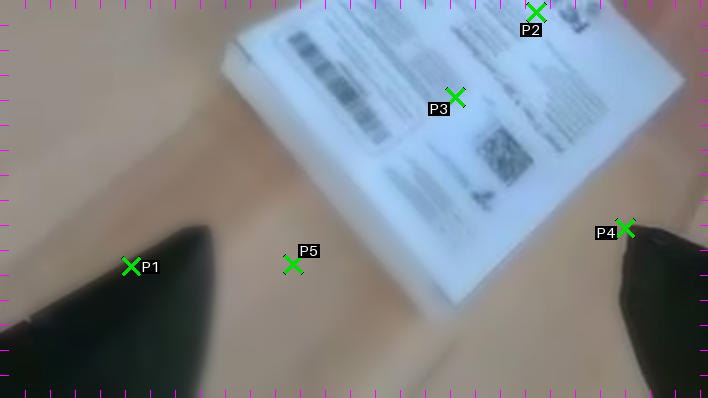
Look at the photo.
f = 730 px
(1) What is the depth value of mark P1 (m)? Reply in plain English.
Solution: Maybe 0.091 m.
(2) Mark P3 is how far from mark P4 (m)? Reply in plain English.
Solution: They're about 0.068 m apart.
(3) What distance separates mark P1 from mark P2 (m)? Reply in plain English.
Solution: About 0.161 m apart.
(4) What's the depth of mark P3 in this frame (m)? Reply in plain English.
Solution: Somewhere near 0.193 m.
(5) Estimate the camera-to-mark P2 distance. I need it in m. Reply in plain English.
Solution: Around 0.215 m.
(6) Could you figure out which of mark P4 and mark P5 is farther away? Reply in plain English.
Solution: Mark P4 is further away.
